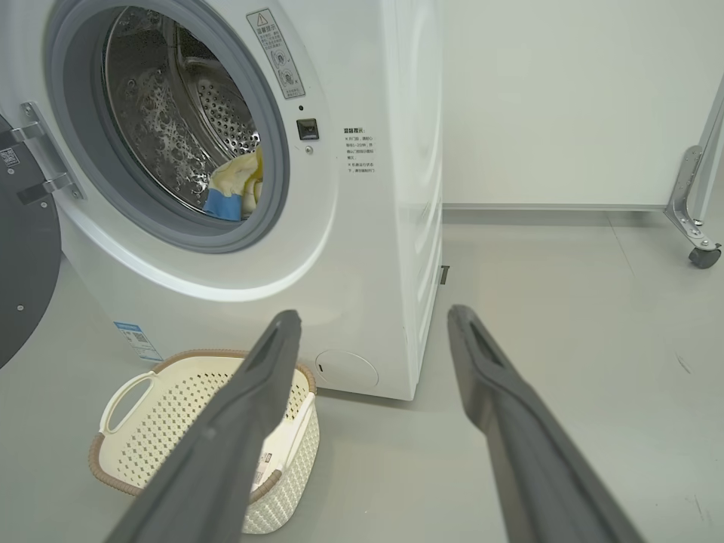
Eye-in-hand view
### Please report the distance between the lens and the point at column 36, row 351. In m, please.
approximately 0.918 meters

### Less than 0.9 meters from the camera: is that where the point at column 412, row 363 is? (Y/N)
Y

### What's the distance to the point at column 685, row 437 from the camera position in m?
approximately 0.528 meters

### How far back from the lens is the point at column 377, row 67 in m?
approximately 0.329 meters

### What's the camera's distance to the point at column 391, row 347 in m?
approximately 0.548 meters

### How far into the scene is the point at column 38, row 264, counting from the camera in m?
approximately 0.524 meters

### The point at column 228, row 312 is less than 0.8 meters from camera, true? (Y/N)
Y

